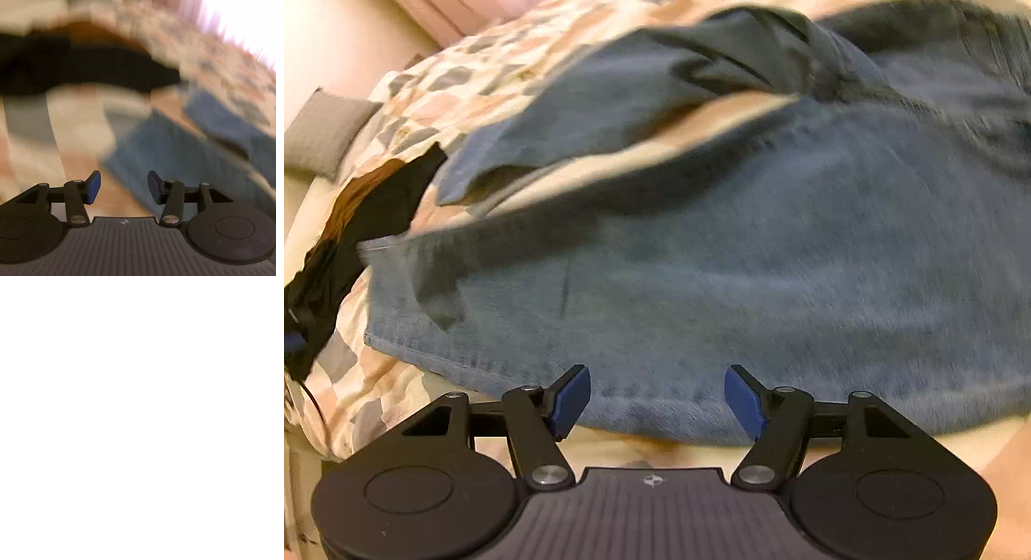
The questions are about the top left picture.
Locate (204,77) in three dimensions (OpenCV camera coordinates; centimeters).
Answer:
(25.2, -22.3, 52.4)

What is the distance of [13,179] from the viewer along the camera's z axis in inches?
8.83

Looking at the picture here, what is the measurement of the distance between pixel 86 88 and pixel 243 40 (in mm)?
1789

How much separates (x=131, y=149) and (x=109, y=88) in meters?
0.163

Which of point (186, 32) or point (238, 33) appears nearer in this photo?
point (186, 32)

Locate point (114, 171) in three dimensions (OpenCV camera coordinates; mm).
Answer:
(-41, 60, 275)

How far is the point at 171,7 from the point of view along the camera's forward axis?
1.291 meters

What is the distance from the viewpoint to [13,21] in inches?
15.14

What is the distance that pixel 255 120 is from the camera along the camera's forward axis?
0.443 meters

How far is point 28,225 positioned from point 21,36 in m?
0.477

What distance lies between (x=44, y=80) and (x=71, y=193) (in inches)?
13.09

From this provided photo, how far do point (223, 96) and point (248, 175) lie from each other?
0.970 ft

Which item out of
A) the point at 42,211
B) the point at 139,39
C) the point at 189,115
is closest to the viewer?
the point at 42,211

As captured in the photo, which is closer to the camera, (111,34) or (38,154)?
(38,154)

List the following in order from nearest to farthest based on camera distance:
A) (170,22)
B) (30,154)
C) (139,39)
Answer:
(30,154) < (139,39) < (170,22)

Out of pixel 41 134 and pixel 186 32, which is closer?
pixel 41 134

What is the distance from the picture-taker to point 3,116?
10.04 inches

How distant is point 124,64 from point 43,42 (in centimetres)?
23.7

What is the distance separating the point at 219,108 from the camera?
0.431 metres

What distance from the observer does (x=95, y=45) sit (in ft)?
1.277

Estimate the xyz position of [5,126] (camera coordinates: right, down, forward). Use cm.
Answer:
(-28.3, -2.4, 25.2)

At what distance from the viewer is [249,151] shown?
0.355m

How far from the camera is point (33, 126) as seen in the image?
0.274 m
